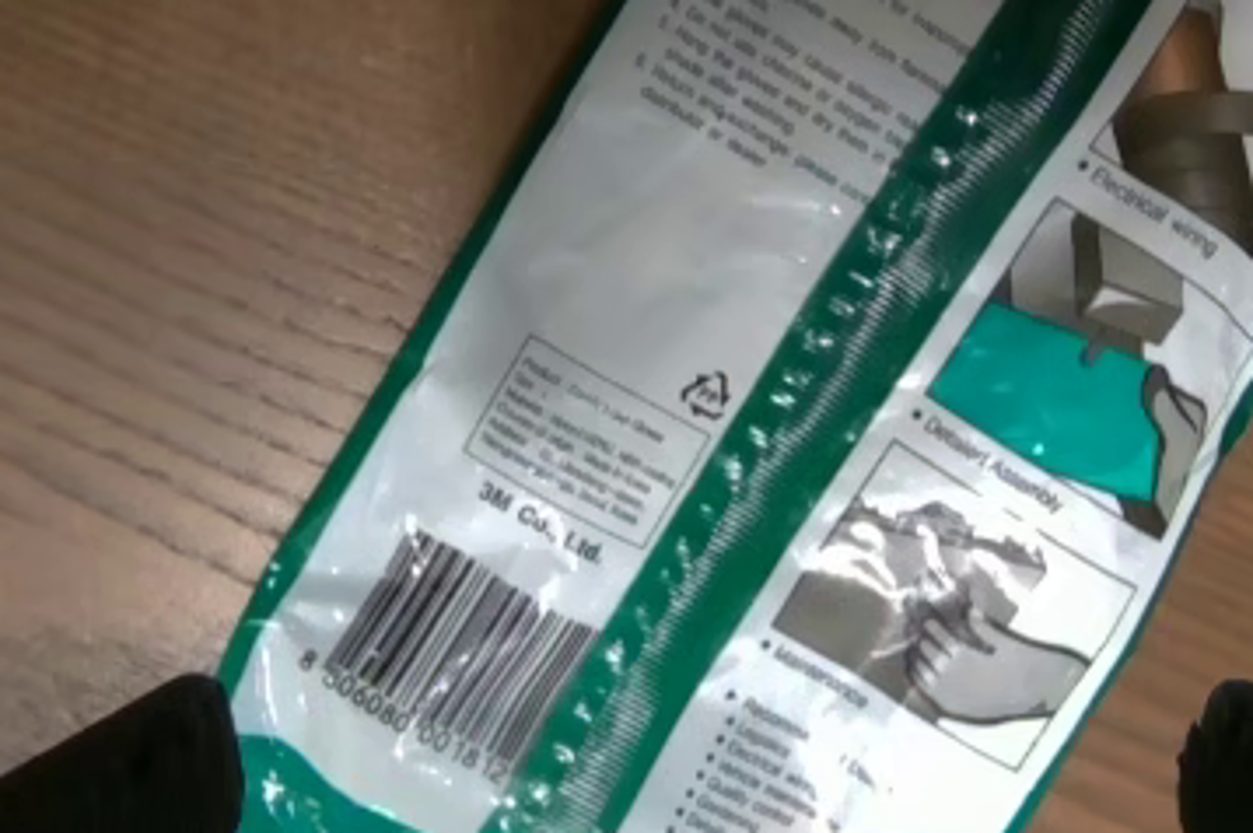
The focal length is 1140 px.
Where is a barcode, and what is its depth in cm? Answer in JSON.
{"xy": [453, 659], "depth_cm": 19.1}
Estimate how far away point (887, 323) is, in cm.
18.5
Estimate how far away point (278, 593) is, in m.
0.191
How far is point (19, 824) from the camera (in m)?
0.069
